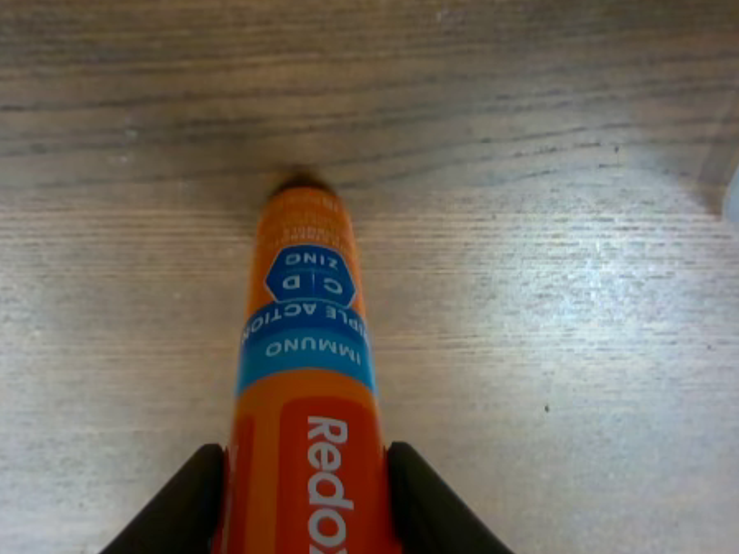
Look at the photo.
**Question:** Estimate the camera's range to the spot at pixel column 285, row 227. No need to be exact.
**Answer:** 13 cm

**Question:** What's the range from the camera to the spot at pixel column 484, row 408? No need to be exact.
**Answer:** 21 cm

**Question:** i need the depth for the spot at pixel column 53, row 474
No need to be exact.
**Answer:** 20 cm

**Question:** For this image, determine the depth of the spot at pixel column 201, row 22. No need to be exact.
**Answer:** 12 cm

